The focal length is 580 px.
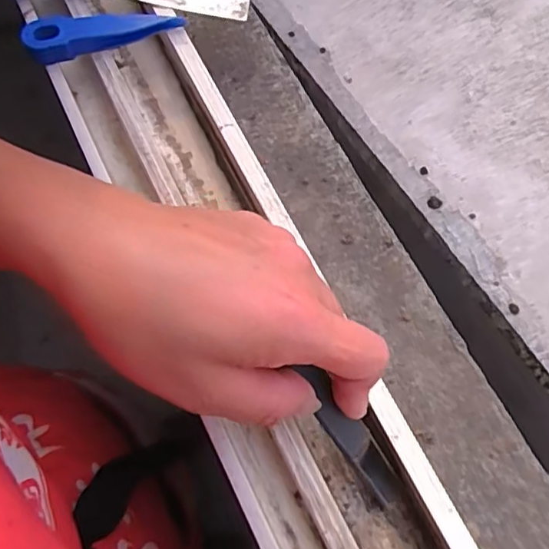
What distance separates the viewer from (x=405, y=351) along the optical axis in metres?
0.30

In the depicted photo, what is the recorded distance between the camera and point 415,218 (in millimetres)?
2286

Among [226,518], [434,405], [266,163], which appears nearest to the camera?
[434,405]

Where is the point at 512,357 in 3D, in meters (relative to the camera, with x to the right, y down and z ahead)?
(0.876, 0.298, 2.178)

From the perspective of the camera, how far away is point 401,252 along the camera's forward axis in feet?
1.03

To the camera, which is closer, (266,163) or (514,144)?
(266,163)

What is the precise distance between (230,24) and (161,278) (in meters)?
0.23

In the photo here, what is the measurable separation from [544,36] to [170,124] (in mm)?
2437

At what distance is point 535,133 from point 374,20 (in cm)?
80.4

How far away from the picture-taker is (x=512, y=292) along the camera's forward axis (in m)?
2.17

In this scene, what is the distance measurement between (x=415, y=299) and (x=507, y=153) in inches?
85.16

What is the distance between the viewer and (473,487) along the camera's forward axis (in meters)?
0.28

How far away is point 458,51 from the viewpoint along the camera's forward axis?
232.0 centimetres

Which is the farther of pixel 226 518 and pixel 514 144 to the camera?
pixel 514 144

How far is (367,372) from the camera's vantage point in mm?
216

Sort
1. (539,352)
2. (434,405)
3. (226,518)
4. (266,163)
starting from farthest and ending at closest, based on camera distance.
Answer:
(539,352) → (226,518) → (266,163) → (434,405)

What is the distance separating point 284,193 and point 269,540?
0.17 metres

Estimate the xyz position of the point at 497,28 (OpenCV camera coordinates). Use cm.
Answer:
(91.5, -101.0, 229.6)

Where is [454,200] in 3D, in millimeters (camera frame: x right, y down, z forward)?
(702, -294, 2251)

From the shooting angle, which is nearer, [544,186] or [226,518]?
[226,518]

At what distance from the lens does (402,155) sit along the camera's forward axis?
7.476 feet

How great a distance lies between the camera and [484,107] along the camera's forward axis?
2.27 meters

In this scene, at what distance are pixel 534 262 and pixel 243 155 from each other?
2.14 metres
